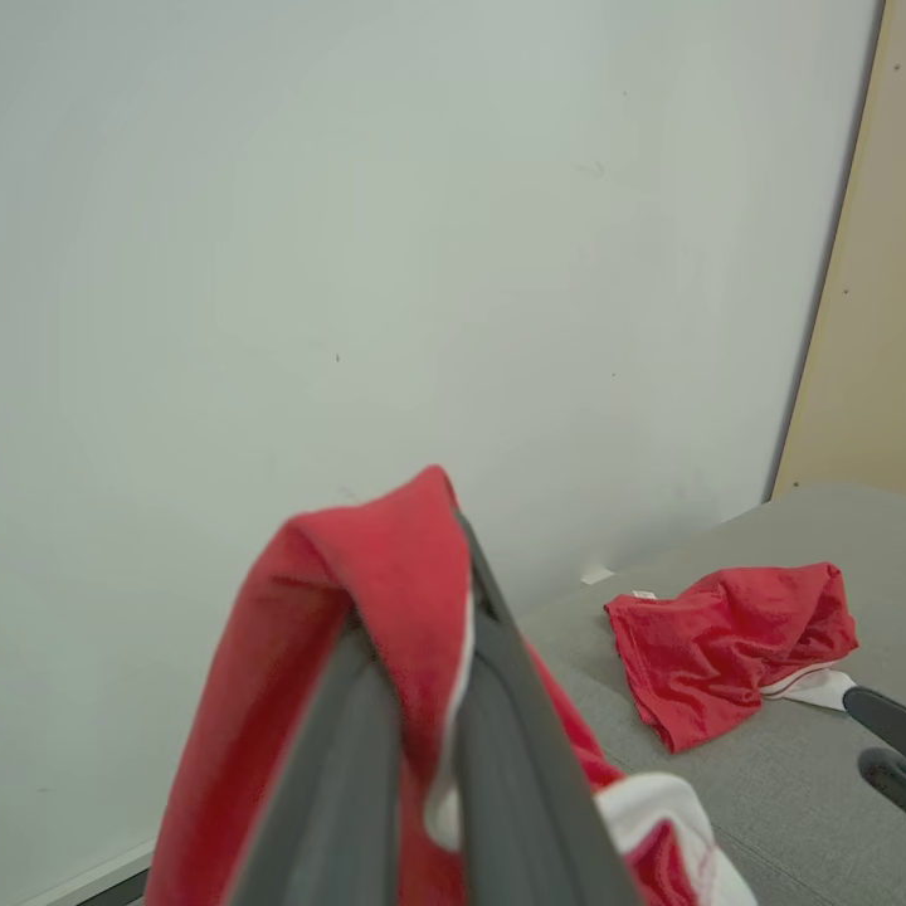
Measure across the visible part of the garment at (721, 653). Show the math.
True span ≈ 19.3 cm
Edge pixels: (629, 679), (850, 618)
Span in the image = √((850 - 629)² + (679 - 618)²) = 229 px
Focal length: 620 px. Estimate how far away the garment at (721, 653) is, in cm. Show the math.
Distance = focal length × true span / span in the image = 620 × 19.3 / 229 = 52.3 cm
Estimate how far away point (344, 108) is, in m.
0.59
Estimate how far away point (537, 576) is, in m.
1.06
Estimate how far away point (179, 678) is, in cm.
65.2
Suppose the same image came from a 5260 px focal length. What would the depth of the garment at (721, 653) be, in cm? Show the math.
Distance = focal length × true span / span in the image = 5260 × 19.3 / 229 = 443.3 cm
